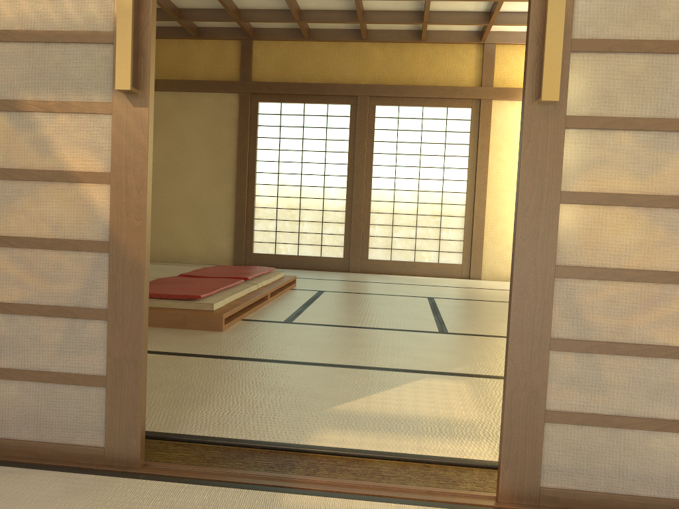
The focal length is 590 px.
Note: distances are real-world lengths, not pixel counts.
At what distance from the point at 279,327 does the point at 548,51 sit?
2593 mm

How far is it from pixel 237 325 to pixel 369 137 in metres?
4.36

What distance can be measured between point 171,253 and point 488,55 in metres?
4.74

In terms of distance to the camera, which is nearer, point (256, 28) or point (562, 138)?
point (562, 138)

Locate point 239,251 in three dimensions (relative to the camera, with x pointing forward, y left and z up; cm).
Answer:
(763, 130, 4)

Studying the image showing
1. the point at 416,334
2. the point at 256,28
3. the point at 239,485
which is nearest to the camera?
the point at 239,485

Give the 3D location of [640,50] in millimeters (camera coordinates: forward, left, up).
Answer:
(1381, -708, 481)

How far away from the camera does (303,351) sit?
9.86 ft

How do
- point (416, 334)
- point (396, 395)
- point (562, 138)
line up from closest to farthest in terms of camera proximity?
point (562, 138) < point (396, 395) < point (416, 334)

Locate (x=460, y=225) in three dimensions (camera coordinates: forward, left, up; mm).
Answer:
(7380, -1519, 362)

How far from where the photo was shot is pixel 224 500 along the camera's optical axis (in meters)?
1.42

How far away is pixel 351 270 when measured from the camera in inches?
295

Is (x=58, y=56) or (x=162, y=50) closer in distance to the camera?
(x=58, y=56)

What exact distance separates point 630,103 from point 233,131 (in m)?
6.65

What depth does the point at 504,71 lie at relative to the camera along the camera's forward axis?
7.20 meters

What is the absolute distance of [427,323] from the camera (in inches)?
158

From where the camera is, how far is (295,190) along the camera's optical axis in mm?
7571

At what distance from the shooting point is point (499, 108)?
7235mm

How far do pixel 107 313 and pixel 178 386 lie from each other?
0.83 meters

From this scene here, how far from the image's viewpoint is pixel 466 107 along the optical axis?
23.8 feet

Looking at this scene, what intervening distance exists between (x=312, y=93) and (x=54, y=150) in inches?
241

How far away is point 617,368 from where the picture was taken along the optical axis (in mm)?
1433

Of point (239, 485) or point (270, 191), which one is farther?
point (270, 191)
